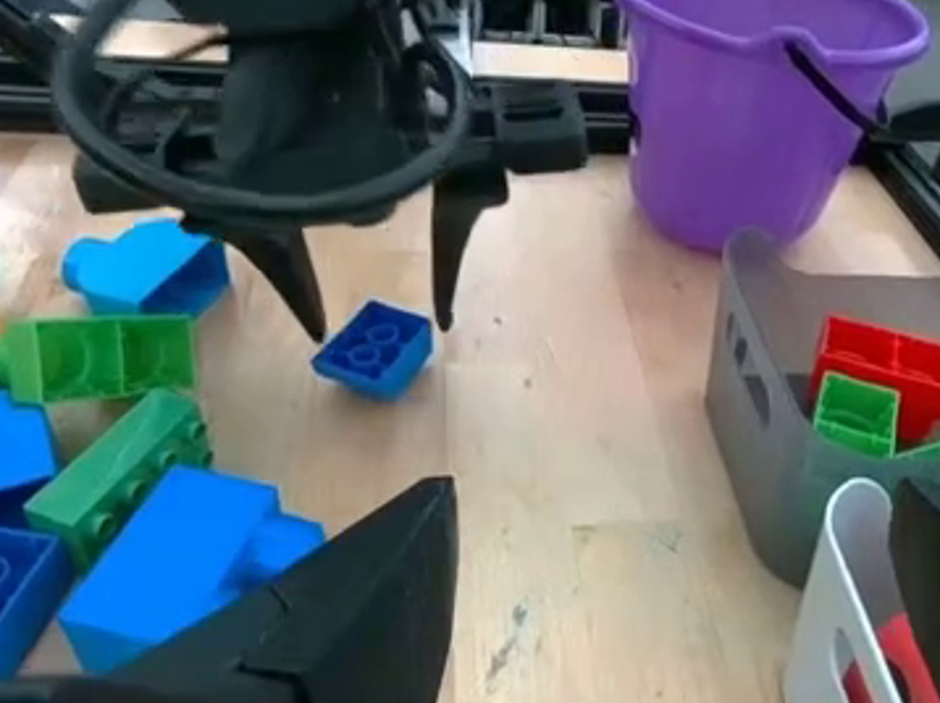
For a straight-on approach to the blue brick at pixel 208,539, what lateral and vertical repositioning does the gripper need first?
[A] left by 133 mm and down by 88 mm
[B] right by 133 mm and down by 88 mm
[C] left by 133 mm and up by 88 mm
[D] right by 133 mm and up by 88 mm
[A]
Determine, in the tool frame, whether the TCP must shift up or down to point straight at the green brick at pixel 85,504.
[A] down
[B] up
[A]
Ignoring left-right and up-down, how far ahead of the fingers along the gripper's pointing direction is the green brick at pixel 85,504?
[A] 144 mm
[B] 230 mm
[A]
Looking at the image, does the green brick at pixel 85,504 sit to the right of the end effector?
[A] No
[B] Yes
[A]
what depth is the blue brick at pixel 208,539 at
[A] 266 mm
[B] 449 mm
[A]
